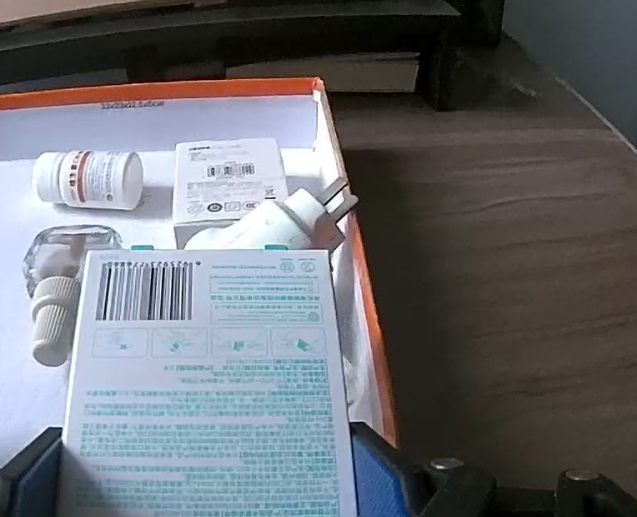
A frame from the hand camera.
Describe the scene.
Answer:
An open white box with an orange rim sits on a dark wood-grain surface, holding a small white bottle, a small carton, a plug and a clear container with a ribbed white cap. In front, a white box with green printing and a barcode is between the dark and blue parts of a gripper.
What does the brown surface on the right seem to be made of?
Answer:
It looks like wood or a wood-grain laminate.
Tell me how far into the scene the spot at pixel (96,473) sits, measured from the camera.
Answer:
~11.6 cm
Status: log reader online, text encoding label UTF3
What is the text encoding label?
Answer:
The text encoding label is UTF3.
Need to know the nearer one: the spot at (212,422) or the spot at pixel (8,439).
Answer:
the spot at (212,422)
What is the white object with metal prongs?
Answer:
A power plug or adapter
